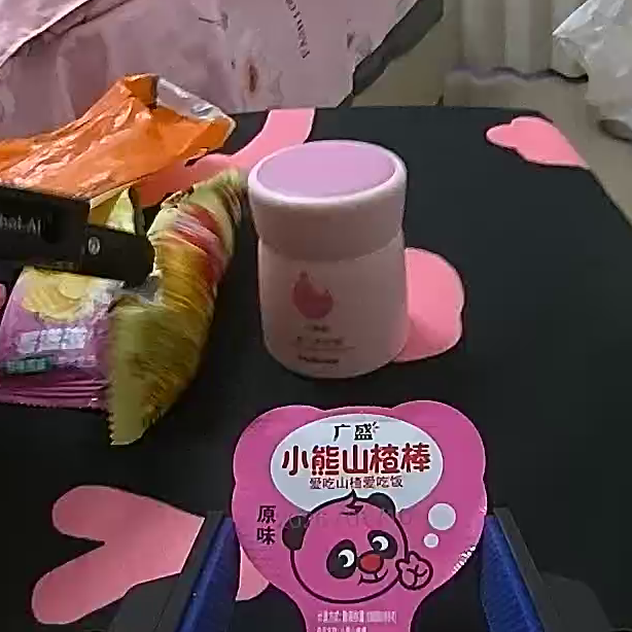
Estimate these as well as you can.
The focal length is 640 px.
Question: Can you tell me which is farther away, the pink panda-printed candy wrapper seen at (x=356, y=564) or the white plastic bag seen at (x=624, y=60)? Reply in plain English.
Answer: Of the pink panda-printed candy wrapper seen at (x=356, y=564) and the white plastic bag seen at (x=624, y=60), the camera is farther from the white plastic bag.

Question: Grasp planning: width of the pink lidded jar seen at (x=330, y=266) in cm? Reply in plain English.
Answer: The real width of the pink lidded jar seen at (x=330, y=266) is roughly 4.7 centimetres.

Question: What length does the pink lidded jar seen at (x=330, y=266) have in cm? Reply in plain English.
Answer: At full length, the pink lidded jar seen at (x=330, y=266) measures close to 8.0 centimetres.

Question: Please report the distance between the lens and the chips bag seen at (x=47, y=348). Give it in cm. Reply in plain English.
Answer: The distance from the camera to the chips bag seen at (x=47, y=348) is 21.4 centimetres.

